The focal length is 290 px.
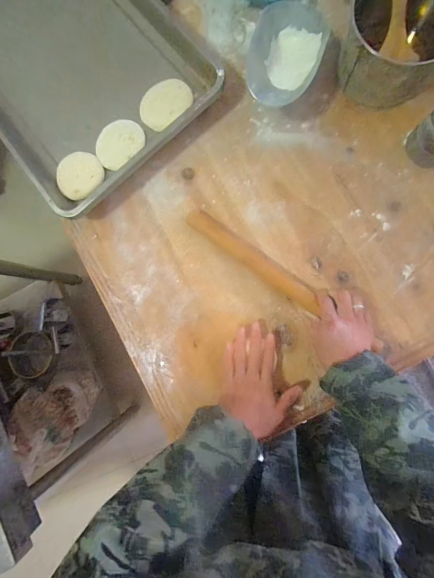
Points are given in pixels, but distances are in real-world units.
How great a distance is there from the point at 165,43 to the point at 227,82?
0.485ft

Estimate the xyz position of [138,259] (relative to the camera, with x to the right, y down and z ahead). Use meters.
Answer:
(-0.152, -0.057, 0.568)

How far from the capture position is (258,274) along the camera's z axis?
0.54 metres

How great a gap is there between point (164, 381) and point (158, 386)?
1.4cm

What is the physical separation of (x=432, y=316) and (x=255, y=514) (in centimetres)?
43.5

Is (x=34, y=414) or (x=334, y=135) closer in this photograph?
(x=334, y=135)

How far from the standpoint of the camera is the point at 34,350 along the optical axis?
1.11m

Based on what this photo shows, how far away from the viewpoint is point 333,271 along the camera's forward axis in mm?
528

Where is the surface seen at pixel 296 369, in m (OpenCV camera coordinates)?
(0.140, 0.142, 0.521)

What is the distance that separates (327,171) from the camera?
1.779 feet

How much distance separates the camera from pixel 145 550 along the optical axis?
30.3 cm

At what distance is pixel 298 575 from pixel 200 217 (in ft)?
1.65

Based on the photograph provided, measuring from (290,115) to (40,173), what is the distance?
48.4cm

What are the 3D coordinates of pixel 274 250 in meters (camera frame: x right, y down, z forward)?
(0.104, -0.070, 0.537)

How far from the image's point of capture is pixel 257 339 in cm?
51.2

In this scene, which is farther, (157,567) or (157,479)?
(157,479)

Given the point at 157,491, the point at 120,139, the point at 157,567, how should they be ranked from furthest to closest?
the point at 120,139 > the point at 157,491 > the point at 157,567

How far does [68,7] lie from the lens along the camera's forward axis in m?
0.64

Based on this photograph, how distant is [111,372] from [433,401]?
1330 mm

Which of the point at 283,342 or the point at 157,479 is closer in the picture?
the point at 157,479

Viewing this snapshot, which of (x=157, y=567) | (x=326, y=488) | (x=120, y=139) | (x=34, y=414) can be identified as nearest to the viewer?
(x=157, y=567)

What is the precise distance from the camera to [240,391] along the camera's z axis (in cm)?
48.8

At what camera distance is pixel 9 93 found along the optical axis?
640 mm
